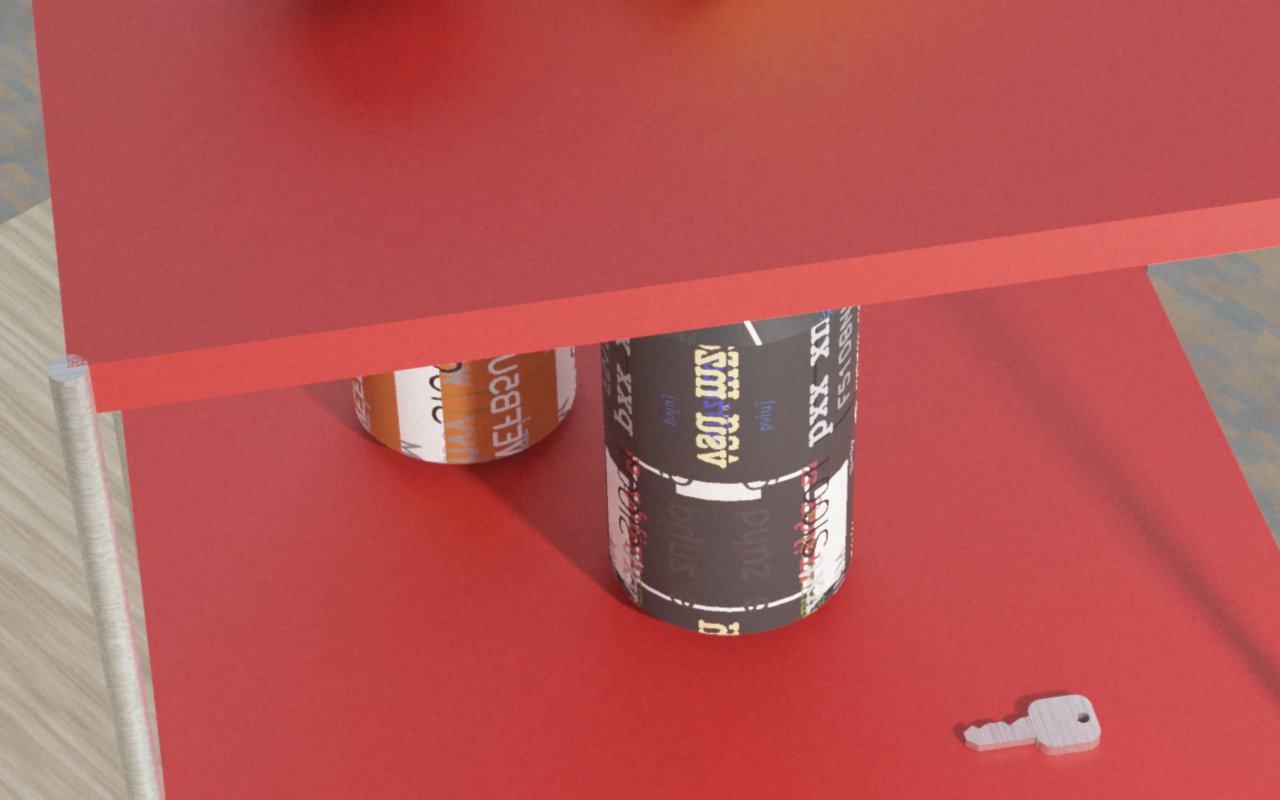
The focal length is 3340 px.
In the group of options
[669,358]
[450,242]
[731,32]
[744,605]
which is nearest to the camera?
[450,242]

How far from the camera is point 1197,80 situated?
768 millimetres

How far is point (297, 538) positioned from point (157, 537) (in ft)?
0.14

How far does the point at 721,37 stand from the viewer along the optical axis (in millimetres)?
784

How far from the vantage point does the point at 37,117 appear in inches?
107.93

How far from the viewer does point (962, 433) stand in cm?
105.3

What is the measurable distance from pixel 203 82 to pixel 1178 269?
186.5 centimetres

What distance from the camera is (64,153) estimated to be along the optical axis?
0.76 m

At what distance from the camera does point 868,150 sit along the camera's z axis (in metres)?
0.75

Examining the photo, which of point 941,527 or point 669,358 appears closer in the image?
point 669,358

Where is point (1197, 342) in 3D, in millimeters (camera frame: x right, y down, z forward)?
(418, -43, 2503)

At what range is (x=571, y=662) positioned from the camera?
3.224 ft

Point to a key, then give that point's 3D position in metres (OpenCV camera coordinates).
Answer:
(1043, 728), at (0.115, 0.094, 0.954)

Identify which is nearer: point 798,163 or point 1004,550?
point 798,163

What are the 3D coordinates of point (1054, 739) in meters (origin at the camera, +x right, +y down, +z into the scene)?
(0.118, 0.097, 0.951)

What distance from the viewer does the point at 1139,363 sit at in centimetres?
107.6

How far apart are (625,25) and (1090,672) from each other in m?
0.28

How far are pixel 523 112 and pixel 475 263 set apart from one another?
55 millimetres
